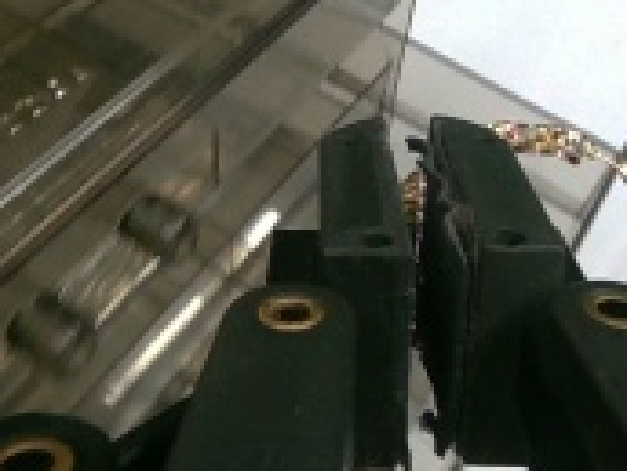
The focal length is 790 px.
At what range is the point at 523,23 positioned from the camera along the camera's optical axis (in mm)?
318

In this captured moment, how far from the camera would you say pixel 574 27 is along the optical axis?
318mm

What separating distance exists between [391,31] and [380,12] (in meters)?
0.011

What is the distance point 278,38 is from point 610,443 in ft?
0.364

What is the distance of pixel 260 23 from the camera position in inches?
5.87

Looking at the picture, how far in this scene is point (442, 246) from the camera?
0.087 meters

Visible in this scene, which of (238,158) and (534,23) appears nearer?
(238,158)

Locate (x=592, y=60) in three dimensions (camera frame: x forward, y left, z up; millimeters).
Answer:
(307, -111, 70)

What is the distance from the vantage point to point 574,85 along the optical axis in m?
0.297

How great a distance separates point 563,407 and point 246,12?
106mm

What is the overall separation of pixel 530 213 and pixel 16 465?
0.052 m

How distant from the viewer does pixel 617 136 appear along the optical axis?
28.2cm

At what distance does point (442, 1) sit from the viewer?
0.325 meters

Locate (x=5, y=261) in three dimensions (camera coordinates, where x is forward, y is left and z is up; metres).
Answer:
(0.115, 0.044, -0.003)

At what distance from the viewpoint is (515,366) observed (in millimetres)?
78

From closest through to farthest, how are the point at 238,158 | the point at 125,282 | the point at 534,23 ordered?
the point at 125,282, the point at 238,158, the point at 534,23

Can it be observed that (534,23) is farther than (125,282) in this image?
Yes

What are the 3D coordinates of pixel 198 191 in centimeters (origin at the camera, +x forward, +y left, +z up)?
(15.5, 2.2, 0.9)

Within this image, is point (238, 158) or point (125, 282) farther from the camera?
point (238, 158)

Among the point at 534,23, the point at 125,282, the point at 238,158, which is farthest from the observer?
the point at 534,23

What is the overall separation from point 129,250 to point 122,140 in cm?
2.0

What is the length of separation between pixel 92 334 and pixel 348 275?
0.073m

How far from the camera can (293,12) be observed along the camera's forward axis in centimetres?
15.4
